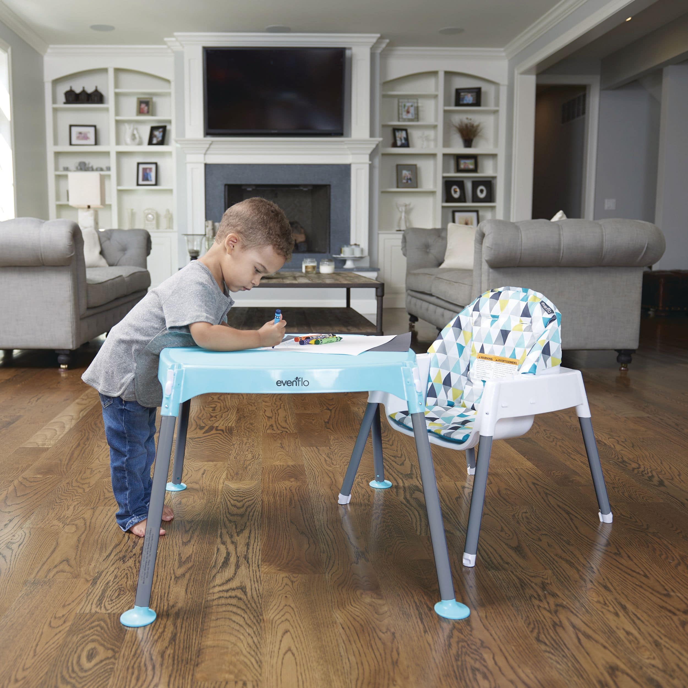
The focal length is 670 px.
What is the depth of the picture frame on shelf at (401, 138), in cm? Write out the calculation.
Edges: (400, 127), (400, 147)
Physical size ≈ 19.5 cm
Size in the image = 147 - 127 = 20 px
Depth = focal length * physical size / size in the image = 670 * 19.5 / 20 = 653.2 cm
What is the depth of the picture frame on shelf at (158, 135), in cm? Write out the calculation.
Edges: (157, 125), (157, 145)
Physical size ≈ 19.7 cm
Size in the image = 145 - 125 = 20 px
Depth = focal length * physical size / size in the image = 670 * 19.7 / 20 = 660.0 cm
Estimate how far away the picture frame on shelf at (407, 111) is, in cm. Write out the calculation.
Edges: (408, 98), (408, 121)
Physical size ≈ 23.0 cm
Size in the image = 121 - 98 = 23 px
Depth = focal length * physical size / size in the image = 670 * 23.0 / 23 = 670.0 cm
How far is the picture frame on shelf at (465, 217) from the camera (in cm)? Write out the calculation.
Edges: (452, 217), (478, 218)
Physical size ≈ 27.1 cm
Size in the image = sqrt((478 - 452)^2 + (218 - 217)^2) = 26 px
Depth = focal length * physical size / size in the image = 670 * 27.1 / 26 = 698.3 cm
